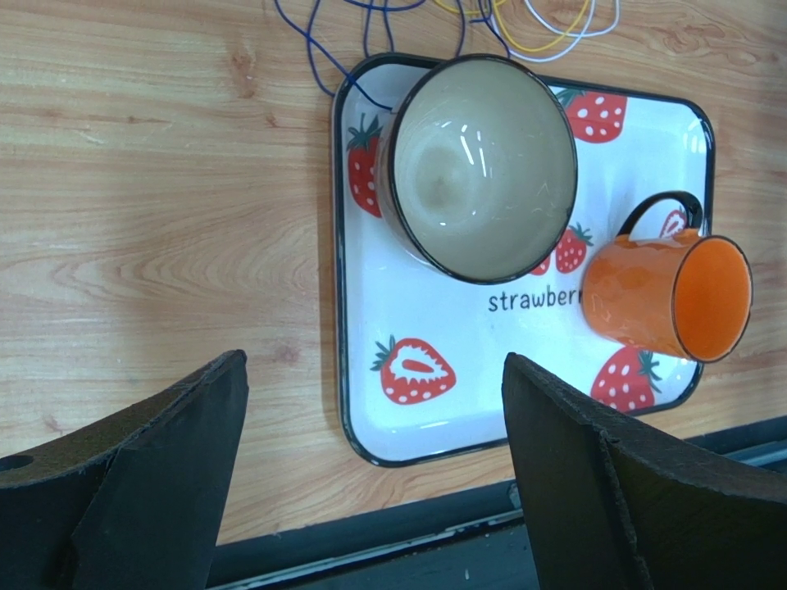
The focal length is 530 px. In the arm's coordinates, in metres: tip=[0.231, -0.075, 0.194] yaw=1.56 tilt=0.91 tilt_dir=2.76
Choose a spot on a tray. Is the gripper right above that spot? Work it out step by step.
Tray: at (440, 338)
Where the gripper would land: (245, 317)
Error right in the picture ≈ 0.136 m
Error up in the picture ≈ -0.019 m
Picture right, in the arm's axes = (cos(yaw), sin(yaw)) = (cos(1.56), sin(1.56)) = (0.011, 1.000)
Picture up, in the arm's axes = (-sin(yaw), cos(yaw)) = (-1.000, 0.011)
Move = error right · picture right + error up · picture up = 0.136 · (0.011, 1.000) + (-0.019) · (-1.000, 0.011) = (0.020, 0.136) m
Goal = tip + move = (0.231, -0.075) + (0.020, 0.136) = (0.251, 0.061) m
Length of the move = √(0.020² + 0.136²) = 0.137 m
Lined up (within 0.02 m)? 0.137 ≥ 0.02, so no
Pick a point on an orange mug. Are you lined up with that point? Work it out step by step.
Orange mug: at (666, 289)
Where the gripper would land: (245, 317)
Error right in the picture ≈ 0.265 m
Error up in the picture ≈ 0.018 m
Picture right, in the arm's axes = (cos(yaw), sin(yaw)) = (cos(1.56), sin(1.56)) = (0.011, 1.000)
Picture up, in the arm's axes = (-sin(yaw), cos(yaw)) = (-1.000, 0.011)
Move = error right · picture right + error up · picture up = 0.265 · (0.011, 1.000) + 0.018 · (-1.000, 0.011) = (-0.015, 0.265) m
Goal = tip + move = (0.231, -0.075) + (-0.015, 0.265) = (0.216, 0.190) m
Length of the move = √((-0.015)² + 0.265²) = 0.265 m
Lined up (within 0.02 m)? 0.265 ≥ 0.02, so no
